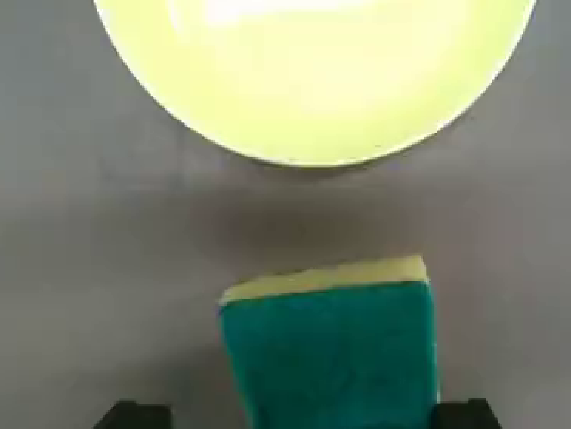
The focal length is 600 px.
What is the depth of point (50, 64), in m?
0.200
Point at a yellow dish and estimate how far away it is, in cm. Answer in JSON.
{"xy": [315, 3], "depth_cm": 19.3}
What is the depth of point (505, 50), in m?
0.157
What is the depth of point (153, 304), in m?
0.218
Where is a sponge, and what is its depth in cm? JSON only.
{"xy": [329, 343], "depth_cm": 18.7}
